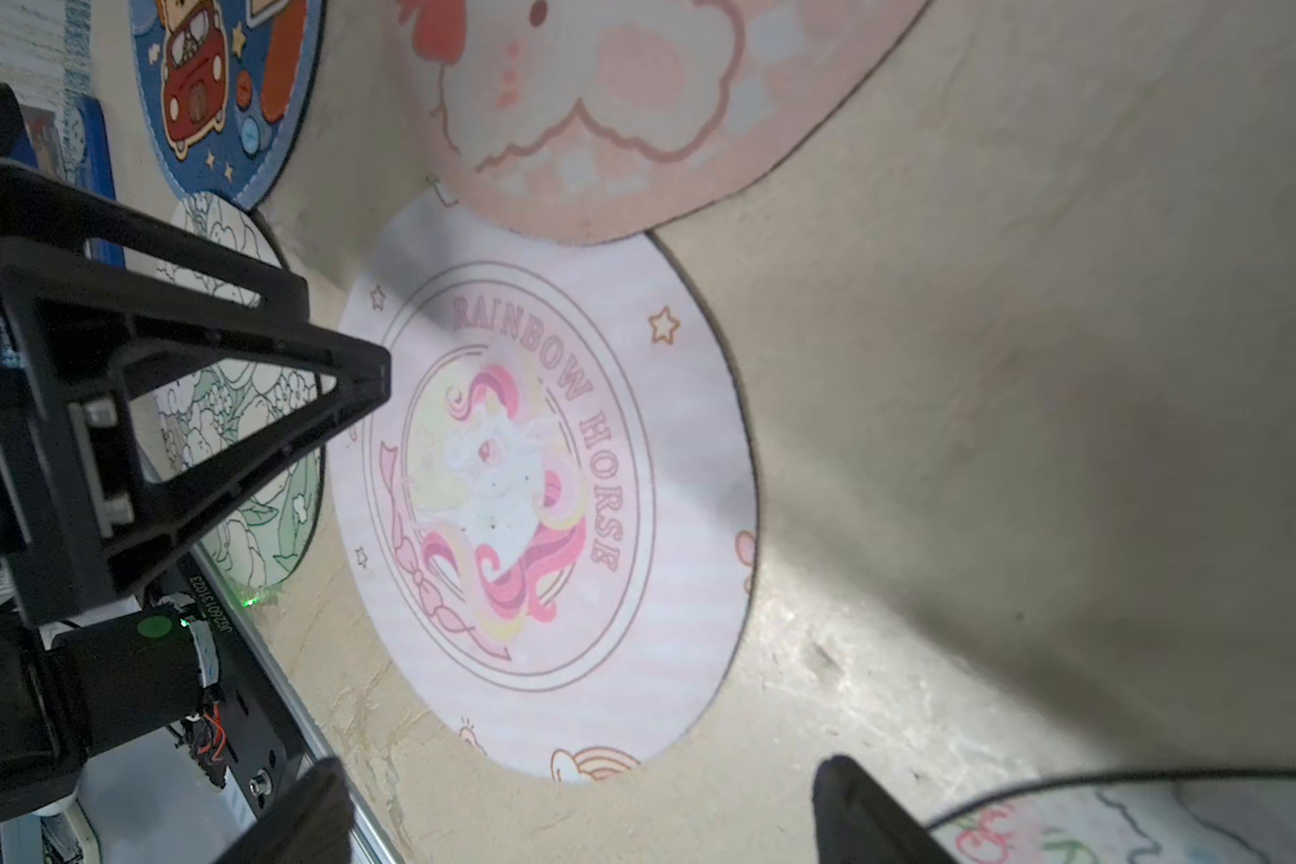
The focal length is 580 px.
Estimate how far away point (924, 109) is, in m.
0.11
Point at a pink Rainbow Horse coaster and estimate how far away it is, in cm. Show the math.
Pixel: (544, 483)
Endpoints: (517, 768), (564, 246)
Size in pixels = sqrt((564 - 517)^2 + (768 - 246)^2) = 524 px
Physical size: about 16.0 cm
Distance from the camera = focal length * physical size / size in pixels = 580 * 16.0 / 524 = 17.7 cm
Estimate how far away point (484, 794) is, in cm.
21.4
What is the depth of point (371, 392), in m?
0.16
